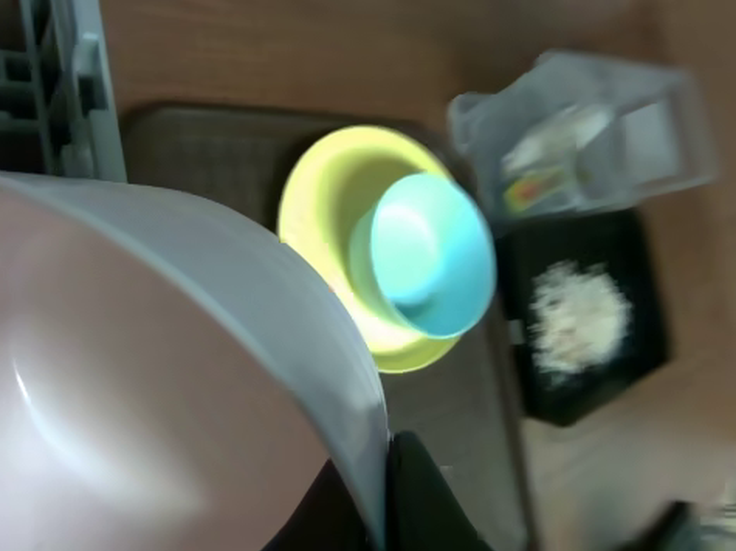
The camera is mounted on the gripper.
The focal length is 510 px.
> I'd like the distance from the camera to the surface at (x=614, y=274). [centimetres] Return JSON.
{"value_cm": 60.5}
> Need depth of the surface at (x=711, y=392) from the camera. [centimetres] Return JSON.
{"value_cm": 74.0}
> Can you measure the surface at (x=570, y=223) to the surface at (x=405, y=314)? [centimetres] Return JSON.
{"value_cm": 27.9}
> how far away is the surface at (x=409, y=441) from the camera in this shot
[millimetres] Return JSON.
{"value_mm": 85}
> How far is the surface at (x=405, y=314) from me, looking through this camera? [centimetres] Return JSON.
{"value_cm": 39.5}
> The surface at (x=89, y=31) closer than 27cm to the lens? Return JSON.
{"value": true}
